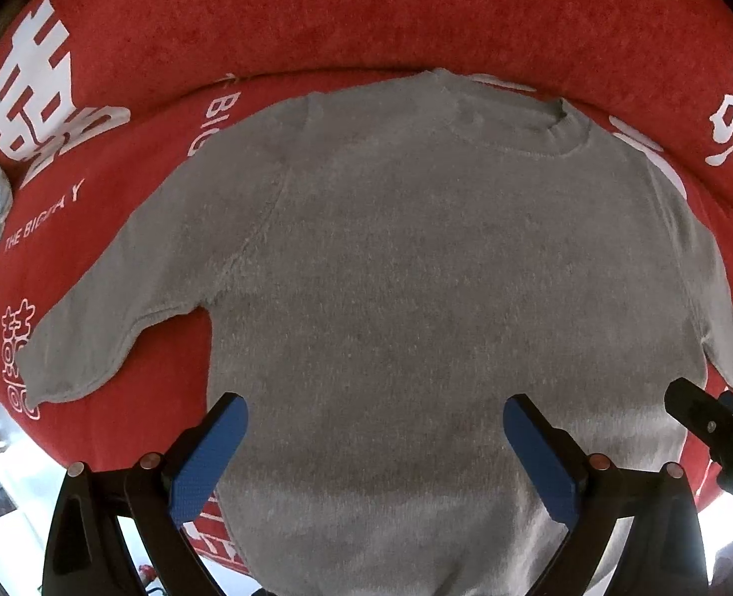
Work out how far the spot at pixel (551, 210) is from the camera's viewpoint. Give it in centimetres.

18.0 centimetres

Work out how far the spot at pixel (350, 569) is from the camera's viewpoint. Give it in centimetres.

15.6 centimetres

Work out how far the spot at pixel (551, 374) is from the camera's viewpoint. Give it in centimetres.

16.4 centimetres

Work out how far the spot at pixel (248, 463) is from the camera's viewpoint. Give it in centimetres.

17.0 centimetres

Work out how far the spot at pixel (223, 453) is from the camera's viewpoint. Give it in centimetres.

8.5 centimetres

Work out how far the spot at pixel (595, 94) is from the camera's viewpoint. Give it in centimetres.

18.5 centimetres

